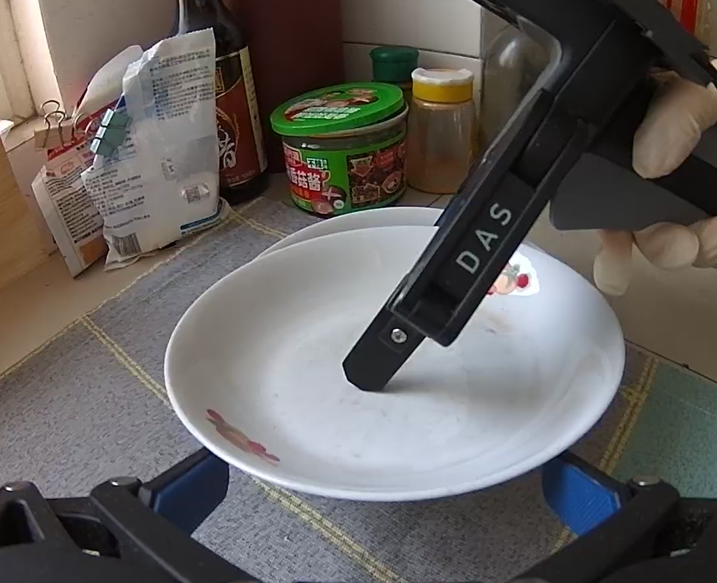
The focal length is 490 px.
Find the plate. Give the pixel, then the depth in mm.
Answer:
(393, 418), 153 mm

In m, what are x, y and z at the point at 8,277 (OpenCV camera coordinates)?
(-0.229, -0.014, 0.260)

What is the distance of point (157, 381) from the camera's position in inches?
10.03

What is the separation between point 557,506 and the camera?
4.37 inches

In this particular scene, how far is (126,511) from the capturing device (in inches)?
3.08

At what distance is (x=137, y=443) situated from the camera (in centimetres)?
22.3

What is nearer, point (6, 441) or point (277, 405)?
point (277, 405)

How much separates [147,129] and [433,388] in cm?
28.1

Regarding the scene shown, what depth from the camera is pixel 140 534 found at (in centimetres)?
7.1

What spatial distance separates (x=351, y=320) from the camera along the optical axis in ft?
0.650

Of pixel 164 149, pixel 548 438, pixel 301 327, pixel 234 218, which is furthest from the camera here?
pixel 234 218

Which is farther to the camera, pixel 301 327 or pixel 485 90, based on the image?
pixel 485 90

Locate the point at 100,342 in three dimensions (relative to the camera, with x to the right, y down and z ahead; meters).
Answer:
(-0.168, 0.030, 0.285)

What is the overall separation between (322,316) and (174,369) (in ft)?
0.226

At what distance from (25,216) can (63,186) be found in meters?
0.067

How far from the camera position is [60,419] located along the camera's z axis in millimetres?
238

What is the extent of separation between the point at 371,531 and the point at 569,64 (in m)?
0.186

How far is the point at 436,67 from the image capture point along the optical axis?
0.395 meters
